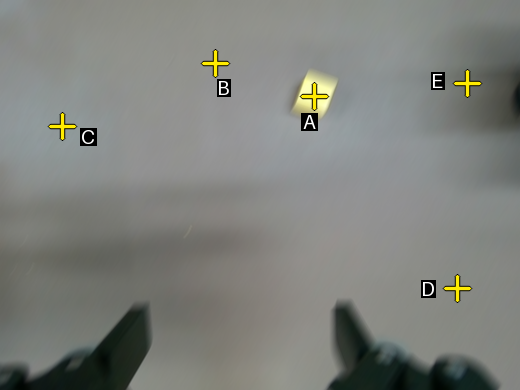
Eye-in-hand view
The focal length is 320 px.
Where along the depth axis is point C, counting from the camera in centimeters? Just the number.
56.4
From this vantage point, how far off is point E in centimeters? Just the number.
53.2
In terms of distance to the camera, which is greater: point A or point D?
point D
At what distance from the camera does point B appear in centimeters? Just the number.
54.2
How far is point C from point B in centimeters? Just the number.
29.9
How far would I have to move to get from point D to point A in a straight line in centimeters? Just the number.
44.0
